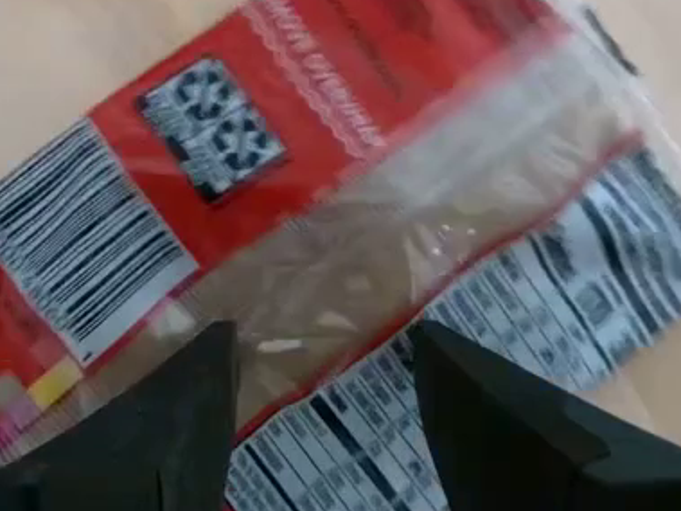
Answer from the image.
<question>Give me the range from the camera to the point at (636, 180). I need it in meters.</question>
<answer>0.133</answer>
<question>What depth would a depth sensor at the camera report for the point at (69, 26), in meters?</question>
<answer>0.113</answer>
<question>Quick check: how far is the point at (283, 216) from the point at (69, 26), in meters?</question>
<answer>0.061</answer>
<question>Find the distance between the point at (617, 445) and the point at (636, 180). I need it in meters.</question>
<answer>0.085</answer>
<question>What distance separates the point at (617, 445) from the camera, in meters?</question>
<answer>0.065</answer>
